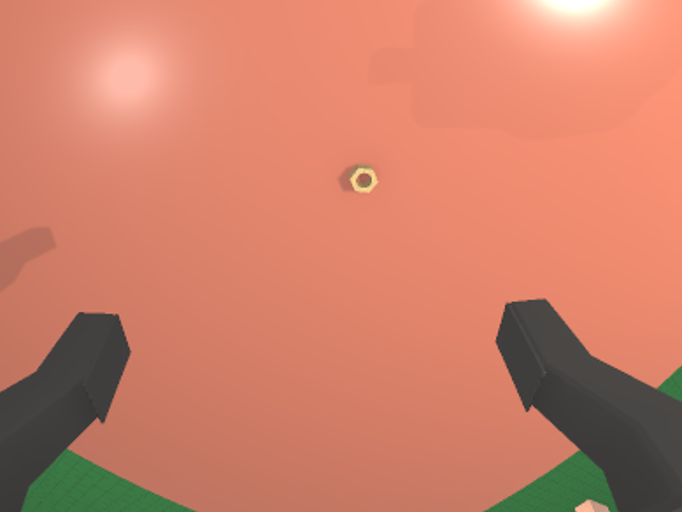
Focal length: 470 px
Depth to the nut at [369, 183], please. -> 0.242m
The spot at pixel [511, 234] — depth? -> 0.269m
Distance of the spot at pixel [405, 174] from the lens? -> 0.245m
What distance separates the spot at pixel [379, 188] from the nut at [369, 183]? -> 0.009m
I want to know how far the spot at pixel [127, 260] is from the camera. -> 0.260m
